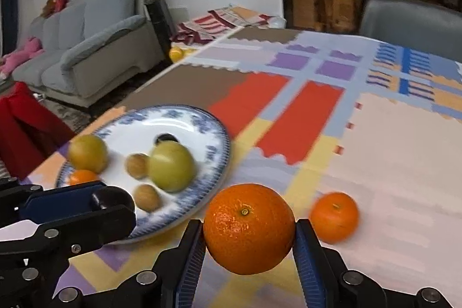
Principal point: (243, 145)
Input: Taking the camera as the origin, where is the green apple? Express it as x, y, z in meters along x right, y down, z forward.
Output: (-0.070, 0.010, 0.241)
